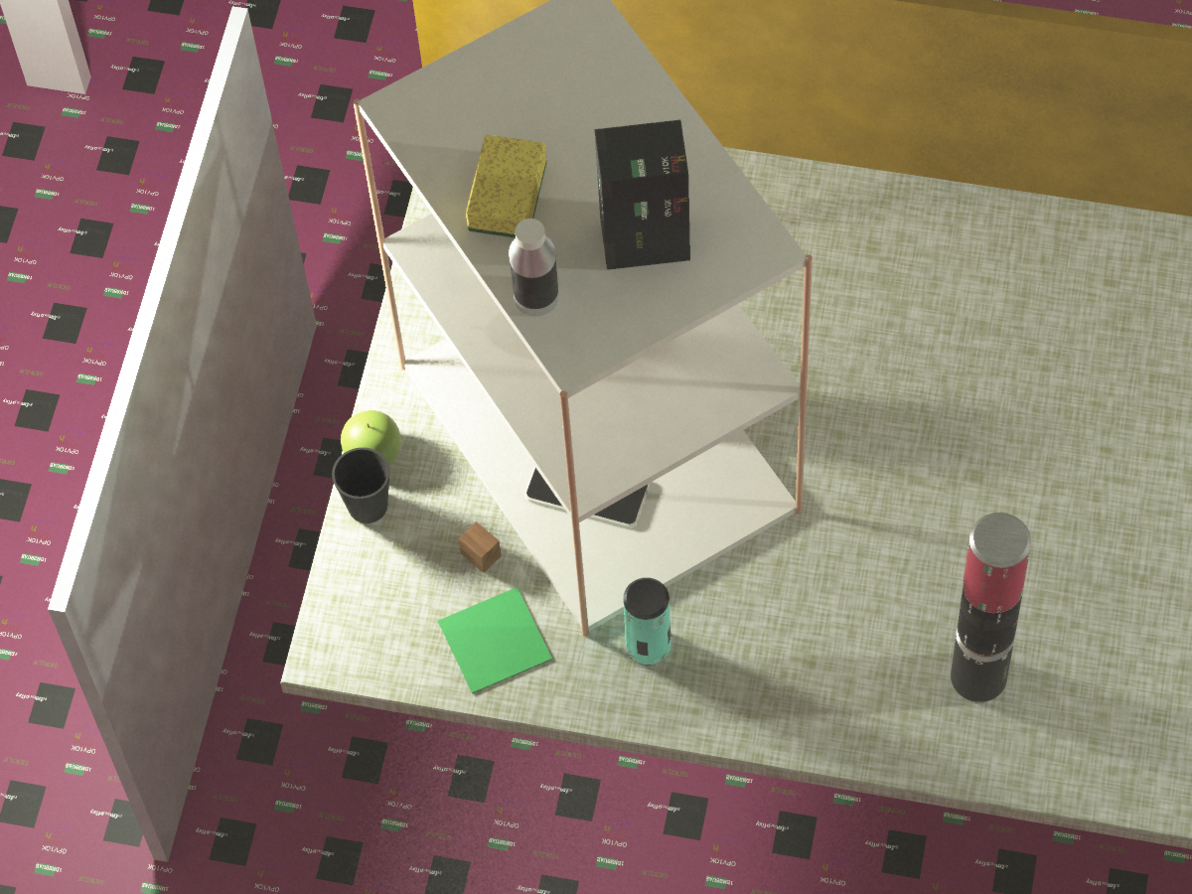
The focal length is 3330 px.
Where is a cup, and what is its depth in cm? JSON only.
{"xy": [363, 483], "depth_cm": 402.3}
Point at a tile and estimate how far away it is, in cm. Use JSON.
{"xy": [495, 640], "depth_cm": 393.3}
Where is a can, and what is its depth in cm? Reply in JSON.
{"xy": [647, 621], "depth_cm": 380.3}
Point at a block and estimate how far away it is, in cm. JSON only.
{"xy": [480, 546], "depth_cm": 394.9}
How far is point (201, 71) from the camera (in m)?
5.153
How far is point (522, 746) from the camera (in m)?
4.600
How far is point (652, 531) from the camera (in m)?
3.981
